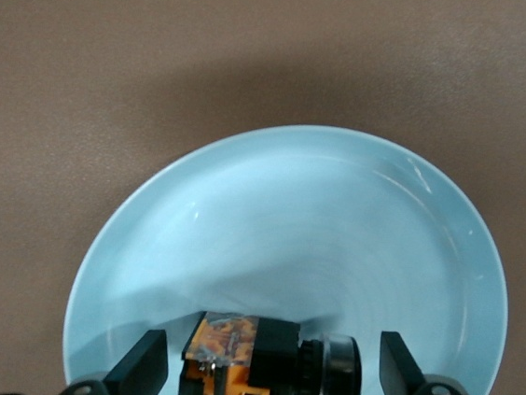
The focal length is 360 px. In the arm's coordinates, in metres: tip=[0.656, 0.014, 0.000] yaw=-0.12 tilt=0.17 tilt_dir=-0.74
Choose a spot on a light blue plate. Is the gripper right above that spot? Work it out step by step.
Light blue plate: at (302, 210)
Where the gripper would land: (273, 351)
Gap right in the image ≈ 0.014 m
Gap up in the image ≈ 0.065 m
Image right, in the arm's axes = (cos(yaw), sin(yaw)) = (cos(-0.12), sin(-0.12)) = (0.993, -0.120)
Image up, in the arm's axes = (-sin(yaw), cos(yaw)) = (0.120, 0.993)
Move = gap right * image right + gap up * image up = 0.014 * (0.993, -0.120) + 0.065 * (0.120, 0.993) = (0.022, 0.063) m
Target = tip + move = (0.656, 0.014) + (0.022, 0.063) = (0.678, 0.077) m
Distance to move = sqrt(0.022^2 + 0.063^2) = 0.067 m
Lined up (within 0.02 m)? 0.067 >= 0.02, so no
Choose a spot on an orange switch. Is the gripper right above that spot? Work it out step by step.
Orange switch: at (264, 369)
Where the gripper would land: (273, 351)
Gap right in the image ≈ -0.005 m
Gap up in the image ≈ 0.013 m (measured in the arm's xy plane; from this camera angle, the point appears below the landing spot)
Image right, in the arm's axes = (cos(yaw), sin(yaw)) = (cos(-0.12), sin(-0.12)) = (0.993, -0.120)
Image up, in the arm's axes = (-sin(yaw), cos(yaw)) = (0.120, 0.993)
Move = gap right * image right + gap up * image up = -0.005 * (0.993, -0.120) + 0.013 * (0.120, 0.993) = (-0.003, 0.014) m
Target = tip + move = (0.656, 0.014) + (-0.003, 0.014) = (0.653, 0.028) m
Distance to move = sqrt((-0.003)^2 + 0.014^2) = 0.014 m
Lined up (within 0.02 m)? 0.014 < 0.02, so yes
